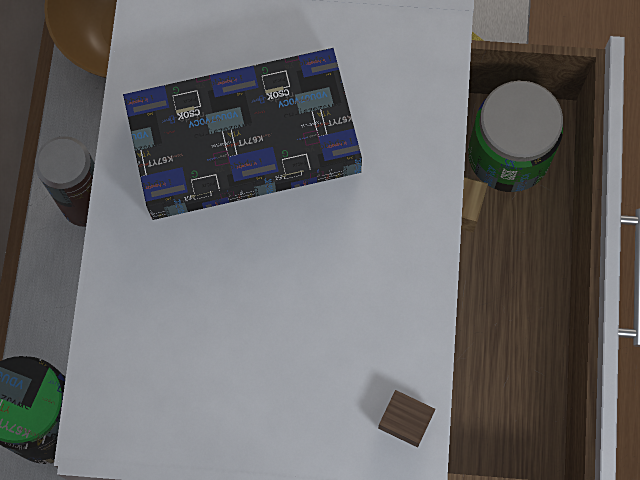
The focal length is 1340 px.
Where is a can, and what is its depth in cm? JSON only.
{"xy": [67, 176], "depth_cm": 126.9}
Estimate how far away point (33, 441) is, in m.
1.208
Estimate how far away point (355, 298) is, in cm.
106.6
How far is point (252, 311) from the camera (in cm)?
106.4
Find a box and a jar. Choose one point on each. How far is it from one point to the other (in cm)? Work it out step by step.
Box: pixel (242, 133), depth ≈ 106.7 cm
Jar: pixel (30, 407), depth ≈ 120.5 cm
Gap across the image ≈ 30.8 cm
Depth gap = 120.5 − 106.7 = 13.8 cm
Straight-line distance = √(gap across the image² + depth gap²) = √(30.8² + 13.8²) = 33.8 cm
